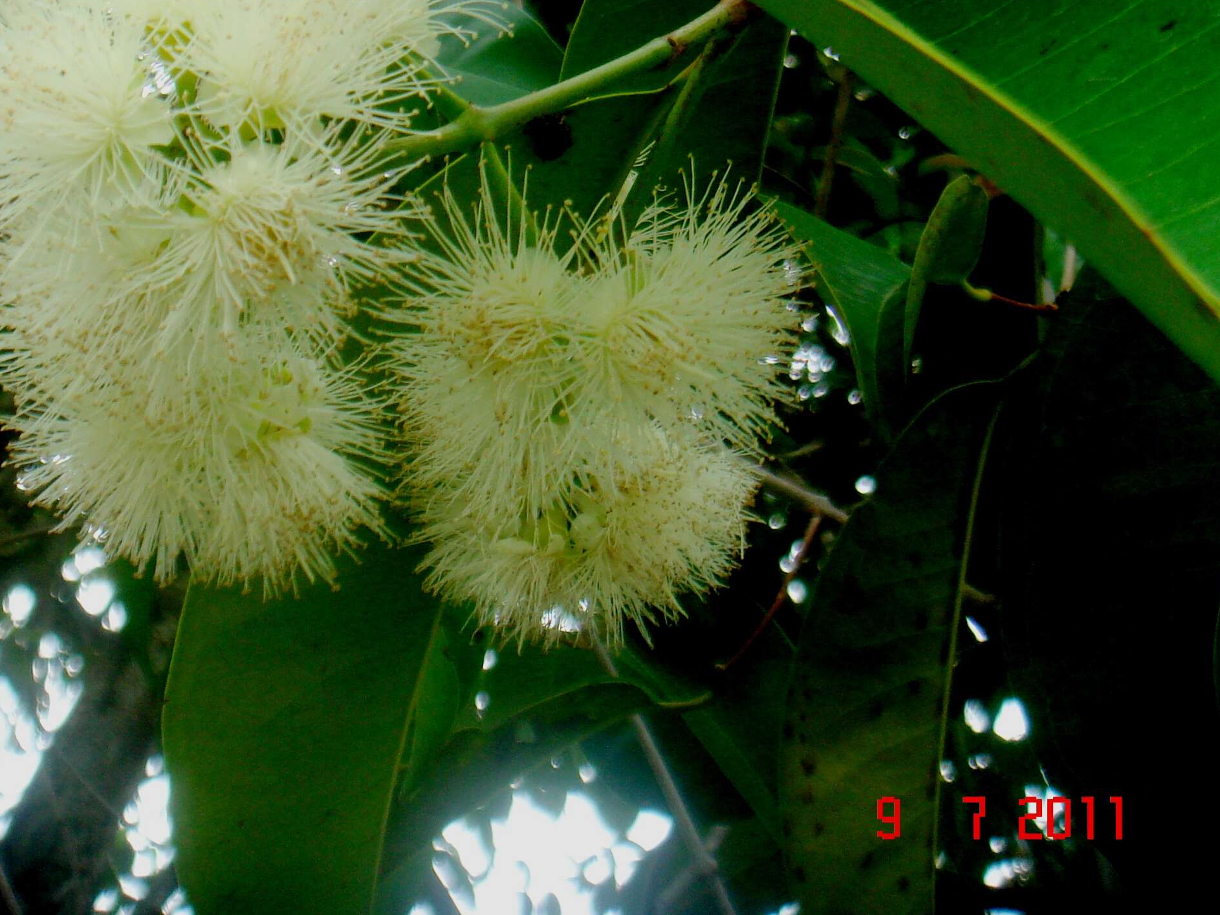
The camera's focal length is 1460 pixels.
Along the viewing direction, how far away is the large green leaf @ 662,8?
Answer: 18.8 centimetres, roughly.
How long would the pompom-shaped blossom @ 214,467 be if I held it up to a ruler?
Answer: That's around 4.0 centimetres.
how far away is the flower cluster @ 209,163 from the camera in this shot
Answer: 16.1 centimetres, roughly.
